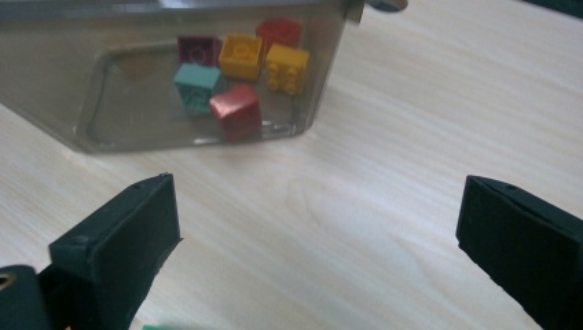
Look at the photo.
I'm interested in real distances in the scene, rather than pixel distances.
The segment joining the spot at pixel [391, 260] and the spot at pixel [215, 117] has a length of 6 inches.
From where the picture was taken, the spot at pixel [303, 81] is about 7 inches away.
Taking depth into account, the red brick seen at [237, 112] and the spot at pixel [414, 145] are 6 inches apart.
